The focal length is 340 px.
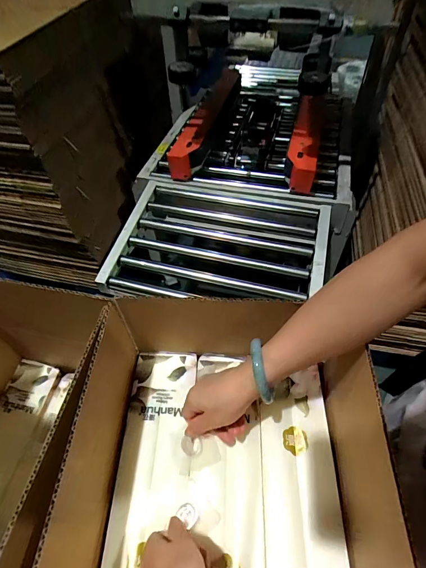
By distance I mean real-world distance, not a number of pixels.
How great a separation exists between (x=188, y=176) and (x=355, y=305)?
893 millimetres

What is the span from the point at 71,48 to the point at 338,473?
125.8 centimetres

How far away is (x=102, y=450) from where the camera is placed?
0.394 metres

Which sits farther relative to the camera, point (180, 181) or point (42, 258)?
point (42, 258)

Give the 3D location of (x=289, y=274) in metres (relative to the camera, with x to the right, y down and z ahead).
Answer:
(0.207, -0.027, 0.912)

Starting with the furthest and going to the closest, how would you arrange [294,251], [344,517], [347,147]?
[347,147] > [294,251] > [344,517]

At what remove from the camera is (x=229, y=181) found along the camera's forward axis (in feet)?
3.643

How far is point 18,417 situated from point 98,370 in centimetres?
30.8

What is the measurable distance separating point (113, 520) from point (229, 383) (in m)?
0.206

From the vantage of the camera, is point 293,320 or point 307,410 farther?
point 307,410

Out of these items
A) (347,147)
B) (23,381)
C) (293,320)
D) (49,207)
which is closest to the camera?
(293,320)

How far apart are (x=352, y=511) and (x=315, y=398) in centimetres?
12.9

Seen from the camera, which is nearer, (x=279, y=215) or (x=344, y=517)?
(x=344, y=517)

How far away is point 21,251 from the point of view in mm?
1300

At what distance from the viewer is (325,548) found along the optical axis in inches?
14.25

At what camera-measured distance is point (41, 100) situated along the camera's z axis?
1143 millimetres

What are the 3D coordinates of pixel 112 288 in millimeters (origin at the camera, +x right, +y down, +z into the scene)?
(-274, 13, 922)

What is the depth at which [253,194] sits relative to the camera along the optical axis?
105.5cm

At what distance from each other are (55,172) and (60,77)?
1.000 ft

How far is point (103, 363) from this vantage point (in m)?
0.411

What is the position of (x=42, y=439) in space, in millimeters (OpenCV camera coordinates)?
(-296, 270, 587)

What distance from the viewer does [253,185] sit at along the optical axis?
42.78 inches

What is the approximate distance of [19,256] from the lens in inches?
52.79
